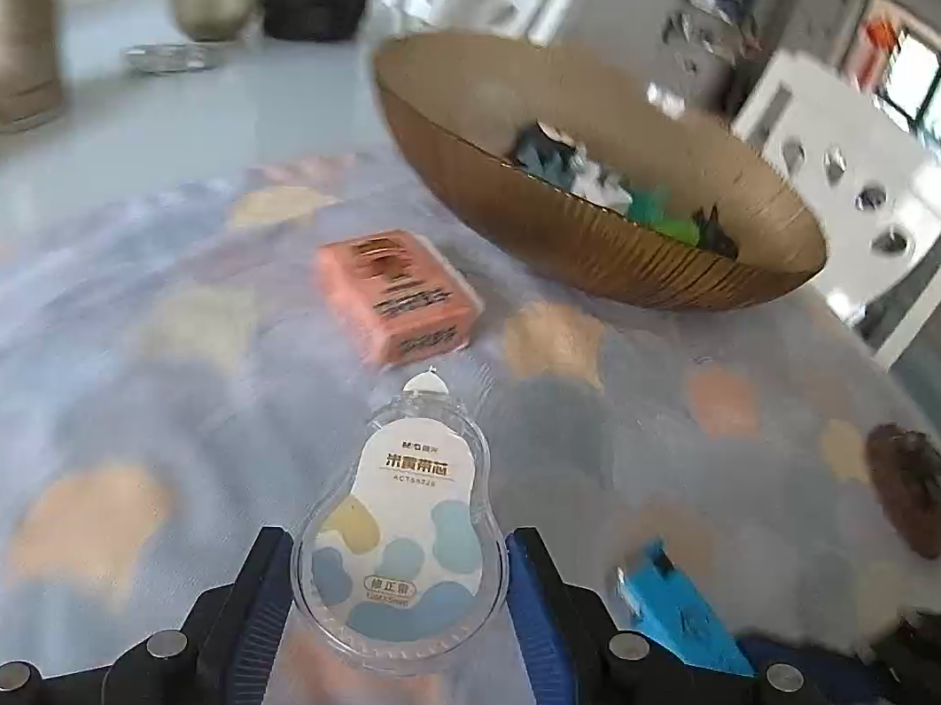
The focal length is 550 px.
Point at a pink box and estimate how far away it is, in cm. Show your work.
Pixel: (396, 297)
Edges: (337, 314), (461, 276)
Size in the image = √((461 − 337)² + (314 − 276)²) = 130 px
True size ≈ 5.1 cm
Distance = focal length × true size / size in the image = 550 × 5.1 / 130 = 21.6 cm
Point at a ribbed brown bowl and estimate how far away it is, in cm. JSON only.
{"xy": [595, 244], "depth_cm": 18.2}
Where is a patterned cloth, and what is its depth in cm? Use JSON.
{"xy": [46, 385], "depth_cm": 17.1}
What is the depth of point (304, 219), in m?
0.253
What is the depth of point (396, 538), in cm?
11.9
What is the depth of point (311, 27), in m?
0.453
